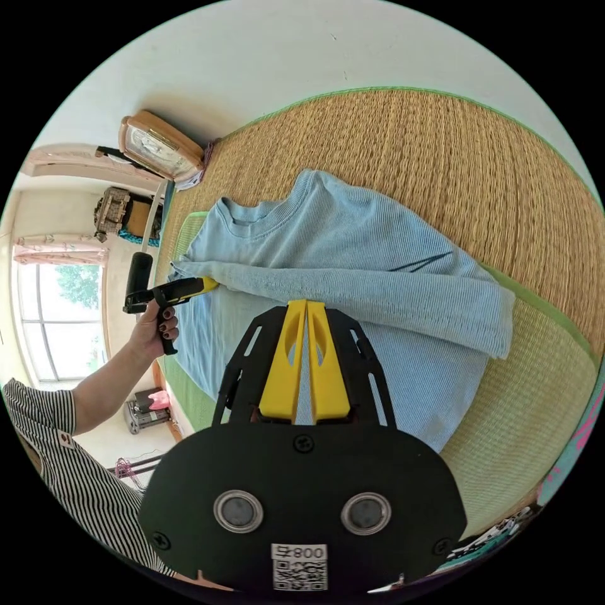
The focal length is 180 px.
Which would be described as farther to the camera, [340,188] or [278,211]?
[278,211]

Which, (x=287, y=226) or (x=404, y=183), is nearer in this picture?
(x=404, y=183)

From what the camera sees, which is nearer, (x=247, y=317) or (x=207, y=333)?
(x=247, y=317)

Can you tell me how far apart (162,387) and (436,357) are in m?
4.172

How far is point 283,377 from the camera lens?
7.0 cm

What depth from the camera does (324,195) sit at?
20.1cm

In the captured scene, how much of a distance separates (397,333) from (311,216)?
174mm

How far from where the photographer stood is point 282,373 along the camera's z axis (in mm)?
72

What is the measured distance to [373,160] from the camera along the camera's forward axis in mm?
170

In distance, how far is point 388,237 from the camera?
0.536 ft

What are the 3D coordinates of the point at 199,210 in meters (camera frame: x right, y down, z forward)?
(-0.316, -0.288, 0.425)

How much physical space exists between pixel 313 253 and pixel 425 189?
0.158 metres

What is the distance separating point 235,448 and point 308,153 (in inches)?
13.45

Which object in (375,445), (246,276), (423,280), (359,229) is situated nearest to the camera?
(375,445)

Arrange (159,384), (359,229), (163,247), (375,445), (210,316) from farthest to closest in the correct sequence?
(159,384), (163,247), (210,316), (359,229), (375,445)

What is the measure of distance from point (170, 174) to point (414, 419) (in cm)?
106.6

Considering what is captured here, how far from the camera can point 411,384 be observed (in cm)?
15.2

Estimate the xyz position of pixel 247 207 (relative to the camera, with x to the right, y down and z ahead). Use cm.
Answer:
(-11.0, -19.2, 29.8)

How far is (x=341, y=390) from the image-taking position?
0.066 m

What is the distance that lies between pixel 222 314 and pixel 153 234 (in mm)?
2186

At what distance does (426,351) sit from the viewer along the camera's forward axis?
5.61 inches

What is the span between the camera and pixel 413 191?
15.2 cm

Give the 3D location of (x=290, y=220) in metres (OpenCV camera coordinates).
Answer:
(-0.021, -0.122, 0.233)
